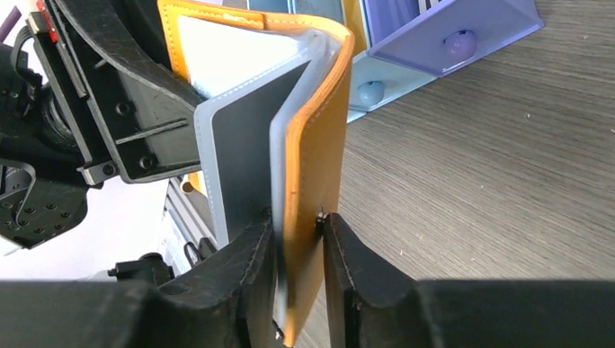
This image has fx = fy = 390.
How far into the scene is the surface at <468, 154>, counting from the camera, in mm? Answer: 266
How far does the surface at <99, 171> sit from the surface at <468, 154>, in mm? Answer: 229
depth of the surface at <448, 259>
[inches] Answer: 10.9
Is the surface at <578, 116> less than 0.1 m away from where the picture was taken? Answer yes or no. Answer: No.
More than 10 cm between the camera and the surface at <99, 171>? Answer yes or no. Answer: Yes.
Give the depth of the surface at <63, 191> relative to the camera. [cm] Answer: 28.0
